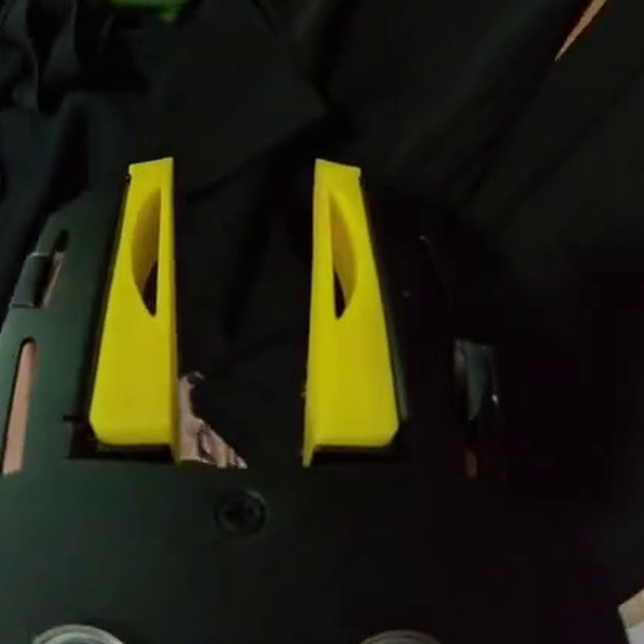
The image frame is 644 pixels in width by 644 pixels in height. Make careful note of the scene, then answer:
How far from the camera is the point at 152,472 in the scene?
0.06m

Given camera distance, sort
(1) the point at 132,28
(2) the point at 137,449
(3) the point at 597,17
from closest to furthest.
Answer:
(2) the point at 137,449 → (3) the point at 597,17 → (1) the point at 132,28

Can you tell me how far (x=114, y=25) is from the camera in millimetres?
200

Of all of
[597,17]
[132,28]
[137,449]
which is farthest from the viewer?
[132,28]

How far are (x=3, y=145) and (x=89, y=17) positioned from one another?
11.3cm

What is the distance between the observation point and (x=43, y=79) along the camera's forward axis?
198mm

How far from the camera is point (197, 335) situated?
26.8 centimetres

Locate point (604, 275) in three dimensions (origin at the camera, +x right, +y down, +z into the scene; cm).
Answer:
(13.0, -1.1, 18.0)

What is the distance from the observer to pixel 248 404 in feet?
0.92

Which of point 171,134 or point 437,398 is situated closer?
point 437,398

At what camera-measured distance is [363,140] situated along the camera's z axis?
0.705 ft

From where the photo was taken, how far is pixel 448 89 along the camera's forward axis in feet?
0.66

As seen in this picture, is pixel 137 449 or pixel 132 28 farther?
pixel 132 28

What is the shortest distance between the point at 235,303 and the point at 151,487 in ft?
0.67

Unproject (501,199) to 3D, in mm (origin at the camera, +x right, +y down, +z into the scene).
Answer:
(92, -55, 204)

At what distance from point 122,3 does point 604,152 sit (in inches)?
11.47

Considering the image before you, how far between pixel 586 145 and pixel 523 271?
6.8cm

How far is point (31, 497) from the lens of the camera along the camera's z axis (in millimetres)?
50

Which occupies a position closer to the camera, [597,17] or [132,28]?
[597,17]

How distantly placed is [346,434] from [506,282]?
159mm

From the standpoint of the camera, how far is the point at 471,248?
212 mm

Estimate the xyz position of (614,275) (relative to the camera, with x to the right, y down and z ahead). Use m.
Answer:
(0.134, -0.011, 0.178)
